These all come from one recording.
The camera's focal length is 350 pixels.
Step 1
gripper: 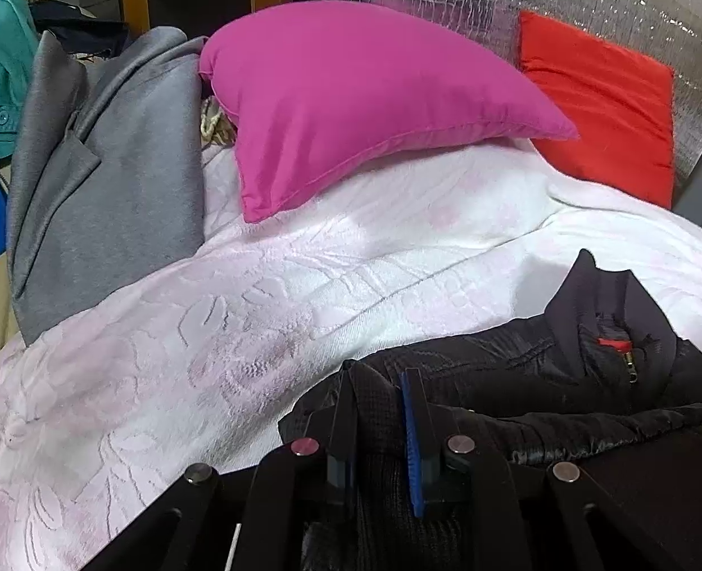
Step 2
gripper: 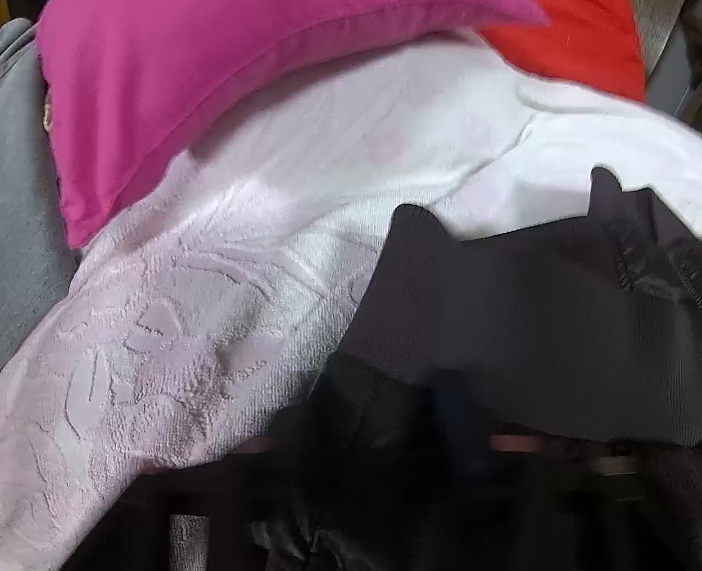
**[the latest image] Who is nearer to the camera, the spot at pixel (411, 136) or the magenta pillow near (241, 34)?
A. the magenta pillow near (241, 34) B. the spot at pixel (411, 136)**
A

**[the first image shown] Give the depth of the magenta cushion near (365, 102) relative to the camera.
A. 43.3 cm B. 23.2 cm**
B

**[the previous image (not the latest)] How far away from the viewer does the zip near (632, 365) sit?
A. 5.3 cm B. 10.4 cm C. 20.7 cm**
C

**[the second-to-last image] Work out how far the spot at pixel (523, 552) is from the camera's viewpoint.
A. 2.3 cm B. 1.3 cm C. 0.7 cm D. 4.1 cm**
D

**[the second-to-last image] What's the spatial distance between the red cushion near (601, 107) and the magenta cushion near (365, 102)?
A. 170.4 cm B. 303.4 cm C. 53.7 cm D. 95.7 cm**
C

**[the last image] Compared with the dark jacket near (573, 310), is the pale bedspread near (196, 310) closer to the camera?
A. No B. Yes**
A

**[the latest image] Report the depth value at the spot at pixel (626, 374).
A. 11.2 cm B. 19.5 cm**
A

